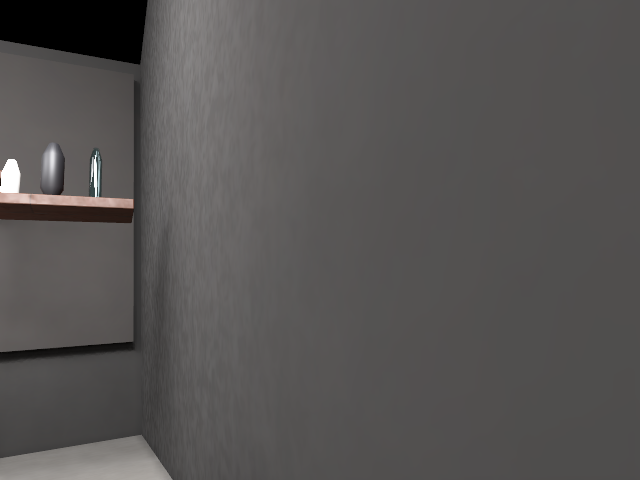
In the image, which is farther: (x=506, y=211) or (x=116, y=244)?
(x=116, y=244)

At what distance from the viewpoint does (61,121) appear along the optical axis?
2.876 metres

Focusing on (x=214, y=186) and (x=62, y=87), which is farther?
(x=62, y=87)

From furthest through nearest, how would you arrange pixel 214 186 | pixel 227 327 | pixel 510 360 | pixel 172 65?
pixel 172 65 > pixel 214 186 > pixel 227 327 > pixel 510 360

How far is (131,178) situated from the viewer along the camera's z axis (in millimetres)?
2967

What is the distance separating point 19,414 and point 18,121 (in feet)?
5.783

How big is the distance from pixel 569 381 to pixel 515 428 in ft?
0.155

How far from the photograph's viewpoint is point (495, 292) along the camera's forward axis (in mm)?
260

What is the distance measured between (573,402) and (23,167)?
3208 mm

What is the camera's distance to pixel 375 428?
37.2 centimetres

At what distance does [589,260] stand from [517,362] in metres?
0.071

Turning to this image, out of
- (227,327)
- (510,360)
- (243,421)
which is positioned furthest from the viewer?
(227,327)

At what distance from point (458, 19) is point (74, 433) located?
9.690ft

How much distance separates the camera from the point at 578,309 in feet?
0.702

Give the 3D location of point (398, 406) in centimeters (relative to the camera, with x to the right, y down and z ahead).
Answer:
(6.1, 13.0, 34.3)

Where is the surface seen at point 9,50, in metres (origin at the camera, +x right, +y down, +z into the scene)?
(-2.081, -1.270, 2.937)

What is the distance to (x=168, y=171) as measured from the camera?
1.670m

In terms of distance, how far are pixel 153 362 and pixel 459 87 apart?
82.61 inches

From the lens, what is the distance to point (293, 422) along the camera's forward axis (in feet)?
1.748

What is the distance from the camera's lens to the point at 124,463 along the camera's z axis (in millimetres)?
1812

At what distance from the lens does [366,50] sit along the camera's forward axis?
0.394 meters

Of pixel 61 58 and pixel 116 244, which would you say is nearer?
pixel 116 244

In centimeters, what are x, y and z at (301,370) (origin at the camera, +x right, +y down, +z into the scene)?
(-2.2, 15.3, 51.3)
